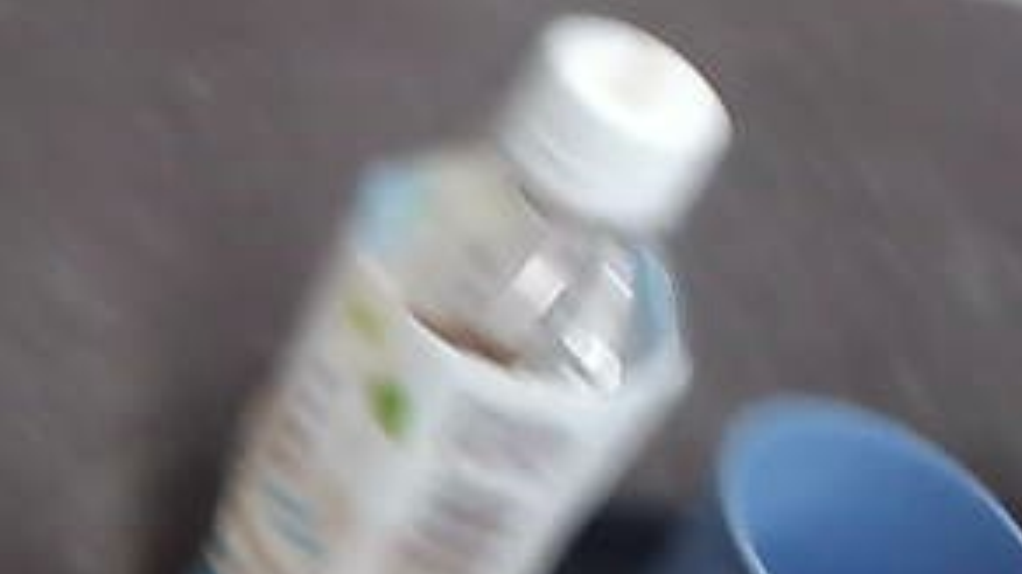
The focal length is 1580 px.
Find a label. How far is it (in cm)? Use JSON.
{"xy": [411, 488], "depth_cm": 26.7}
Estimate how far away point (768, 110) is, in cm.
69.5
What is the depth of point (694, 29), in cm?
72.4
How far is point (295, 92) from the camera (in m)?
0.58
